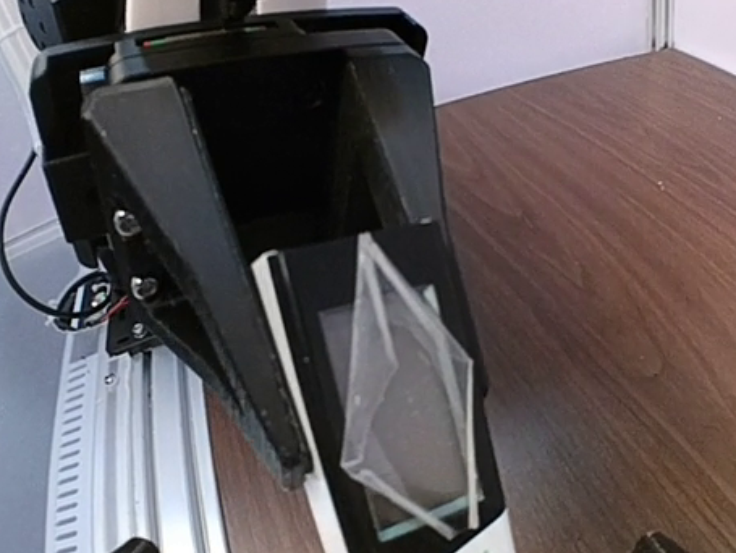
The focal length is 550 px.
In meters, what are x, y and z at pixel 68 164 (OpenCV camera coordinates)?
(-0.072, -0.027, 0.117)

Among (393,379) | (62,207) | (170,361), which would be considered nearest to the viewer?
(393,379)

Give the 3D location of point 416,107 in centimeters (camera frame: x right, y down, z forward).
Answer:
(1.0, -3.6, 11.3)

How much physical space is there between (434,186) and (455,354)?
3.8cm

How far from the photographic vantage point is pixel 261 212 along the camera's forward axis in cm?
14.3

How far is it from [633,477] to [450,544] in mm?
224

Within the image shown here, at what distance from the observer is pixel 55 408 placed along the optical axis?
0.378 meters

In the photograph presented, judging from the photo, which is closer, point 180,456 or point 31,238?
point 180,456

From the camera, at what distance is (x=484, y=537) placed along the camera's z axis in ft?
0.267

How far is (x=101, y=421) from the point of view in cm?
35.8

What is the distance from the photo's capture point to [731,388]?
272mm

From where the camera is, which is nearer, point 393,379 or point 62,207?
point 393,379

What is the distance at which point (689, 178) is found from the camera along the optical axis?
0.433m

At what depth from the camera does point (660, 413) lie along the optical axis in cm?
27.6

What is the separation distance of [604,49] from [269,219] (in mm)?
768

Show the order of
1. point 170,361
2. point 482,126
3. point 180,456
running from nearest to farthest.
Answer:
point 180,456 < point 170,361 < point 482,126

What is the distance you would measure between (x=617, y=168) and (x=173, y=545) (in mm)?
465

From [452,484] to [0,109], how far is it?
0.679 meters

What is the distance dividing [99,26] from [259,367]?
7.30 inches

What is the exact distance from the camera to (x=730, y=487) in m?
0.229

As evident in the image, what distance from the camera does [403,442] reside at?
78mm

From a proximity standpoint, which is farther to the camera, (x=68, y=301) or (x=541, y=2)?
(x=541, y=2)

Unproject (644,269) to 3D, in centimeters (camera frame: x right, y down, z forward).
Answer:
(19.9, -0.6, 36.2)
